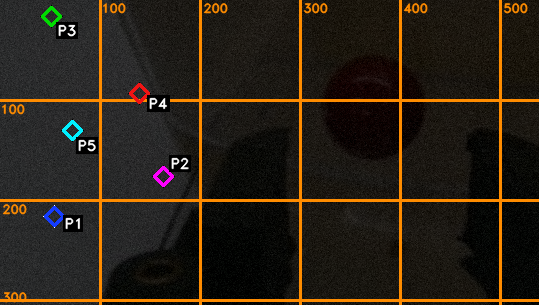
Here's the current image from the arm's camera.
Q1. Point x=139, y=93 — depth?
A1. 13.3 in

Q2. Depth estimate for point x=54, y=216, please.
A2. 11.2 in

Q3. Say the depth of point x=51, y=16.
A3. 16.4 in

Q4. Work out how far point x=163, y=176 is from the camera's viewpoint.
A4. 11.4 in

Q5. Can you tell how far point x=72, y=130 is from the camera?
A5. 12.8 in

